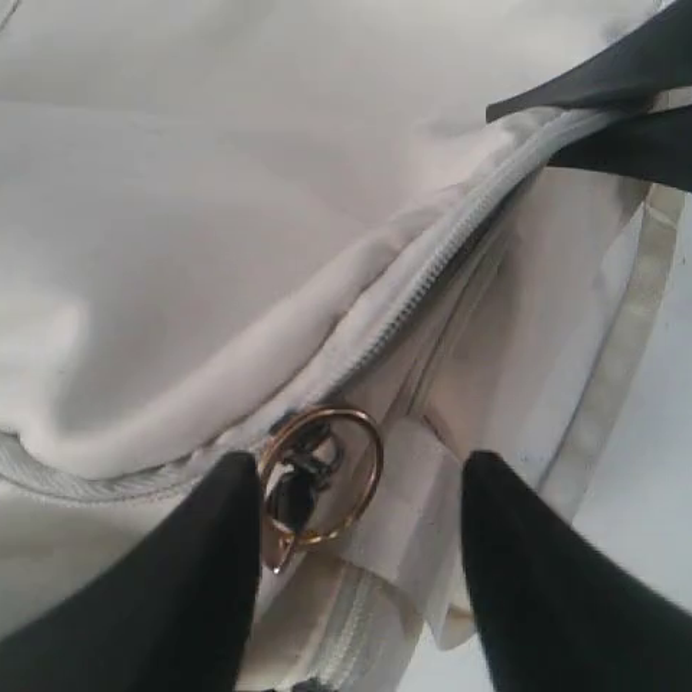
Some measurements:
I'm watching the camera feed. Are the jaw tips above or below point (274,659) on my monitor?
Above
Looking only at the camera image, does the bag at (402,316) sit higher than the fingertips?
Yes
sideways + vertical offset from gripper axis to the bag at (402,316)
Right: 1.0 cm, then up: 1.8 cm
